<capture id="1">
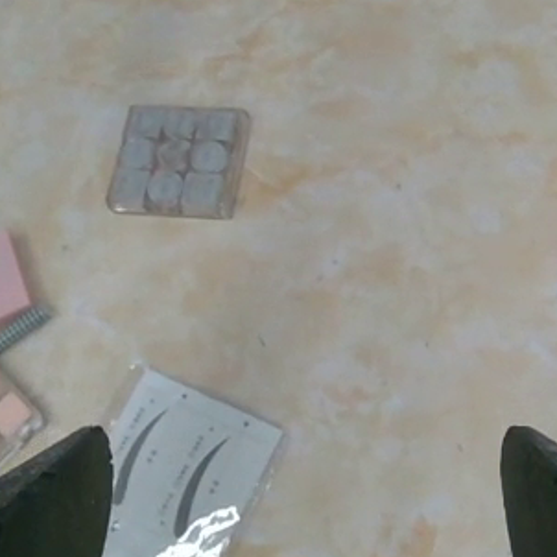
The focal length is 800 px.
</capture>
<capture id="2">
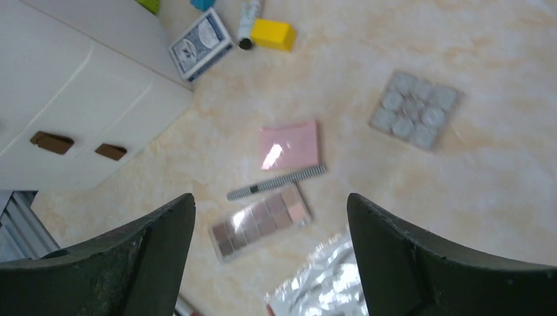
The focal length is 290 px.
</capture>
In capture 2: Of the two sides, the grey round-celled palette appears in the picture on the right.
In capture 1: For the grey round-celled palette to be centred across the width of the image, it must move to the right.
